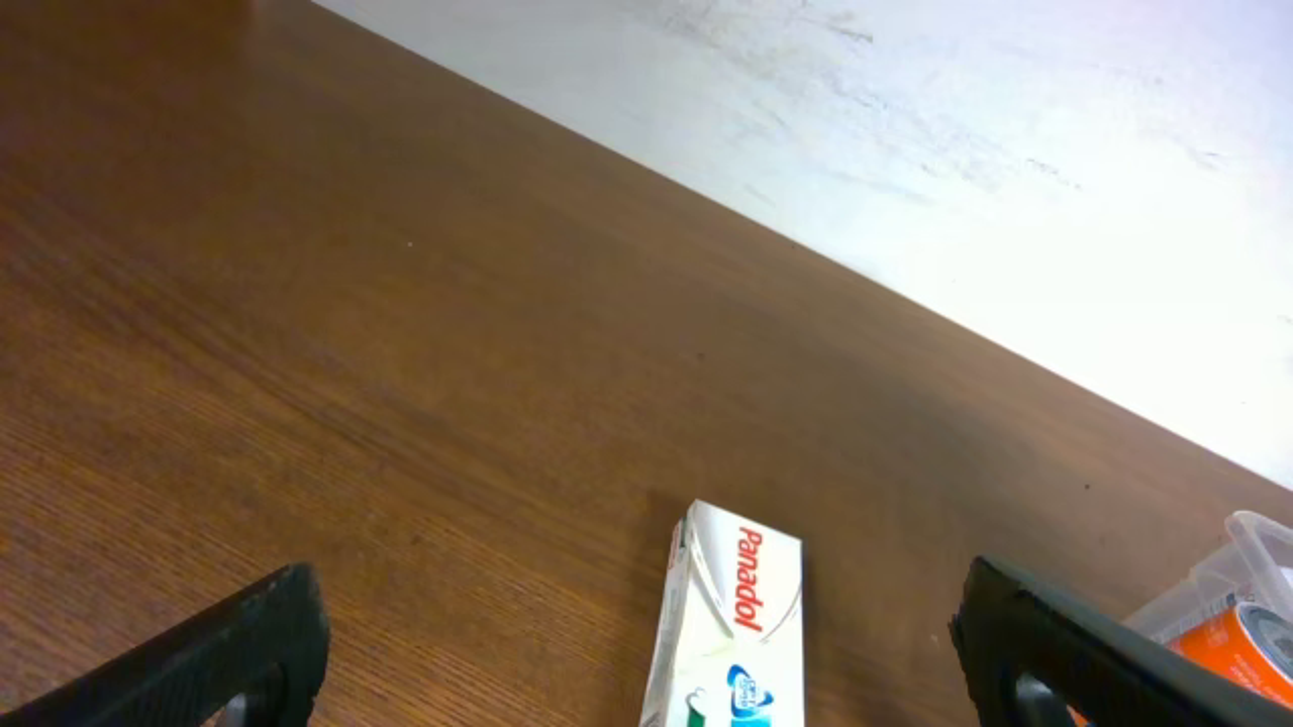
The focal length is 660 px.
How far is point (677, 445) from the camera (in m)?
0.344
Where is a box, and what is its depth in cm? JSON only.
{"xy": [724, 679], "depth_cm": 22.3}
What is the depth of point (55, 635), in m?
0.189
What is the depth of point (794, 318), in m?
0.496
